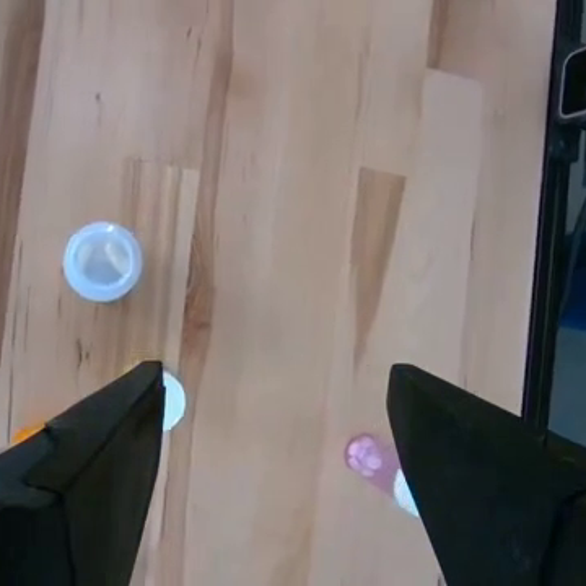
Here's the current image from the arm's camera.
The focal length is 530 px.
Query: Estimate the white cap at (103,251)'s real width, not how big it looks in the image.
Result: 3 centimetres.
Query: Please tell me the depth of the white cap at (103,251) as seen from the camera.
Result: 21 centimetres.
